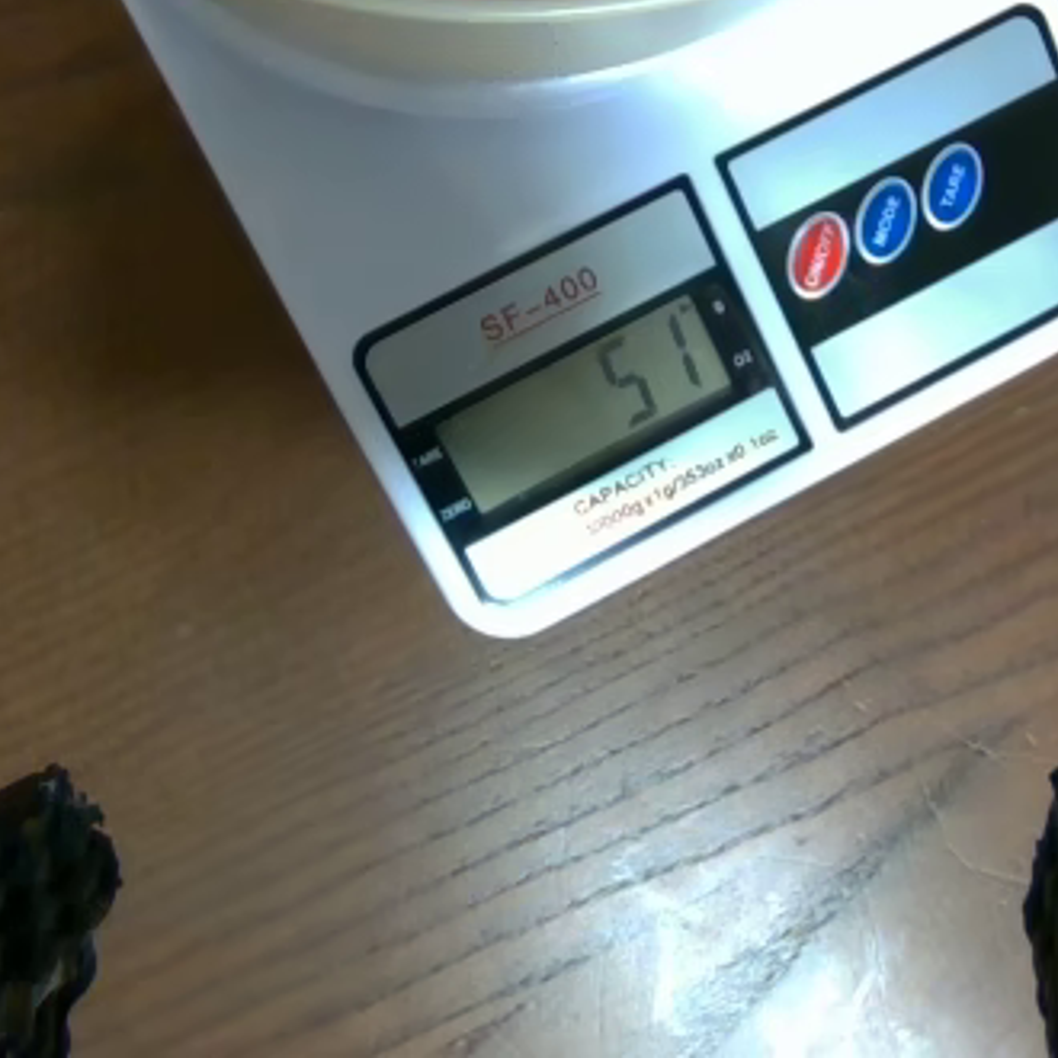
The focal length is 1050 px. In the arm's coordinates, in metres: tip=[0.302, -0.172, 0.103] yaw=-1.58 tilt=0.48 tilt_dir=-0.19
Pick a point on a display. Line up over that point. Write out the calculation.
Display: at (646, 370)
Going straight down, the gripper lands at: (516, 663)
Error right in the image ≈ 0.022 m
Error up in the image ≈ 0.056 m
Image right, in the arm's axes = (cos(yaw), sin(yaw)) = (cos(-1.58), sin(-1.58)) = (-0.009, -1.000)
Image up, in the arm's axes = (-sin(yaw), cos(yaw)) = (1.000, -0.009)
Move = error right × image right + error up × image up = 0.022 × (-0.009, -1.000) + 0.056 × (1.000, -0.009) = (0.056, -0.023) m
Target = tip + move = (0.302, -0.172) + (0.056, -0.023) = (0.358, -0.195) m
Length of the move = √(0.056² + (-0.023)²) = 0.061 m
Lined up to begin with (within 0.02 m)? 0.061 ≥ 0.02, so no
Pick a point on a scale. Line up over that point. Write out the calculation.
Scale: at (652, 277)
Going straight down, the gripper lands at: (516, 663)
Error right in the image ≈ 0.022 m
Error up in the image ≈ 0.073 m
Image right, in the arm's axes = (cos(yaw), sin(yaw)) = (cos(-1.58), sin(-1.58)) = (-0.009, -1.000)
Image up, in the arm's axes = (-sin(yaw), cos(yaw)) = (1.000, -0.009)
Move = error right × image right + error up × image up = 0.022 × (-0.009, -1.000) + 0.073 × (1.000, -0.009) = (0.073, -0.023) m
Target = tip + move = (0.302, -0.172) + (0.073, -0.023) = (0.375, -0.195) m
Length of the move = √(0.073² + (-0.023)²) = 0.077 m
Lined up to begin with (within 0.02 m)? 0.077 ≥ 0.02, so no
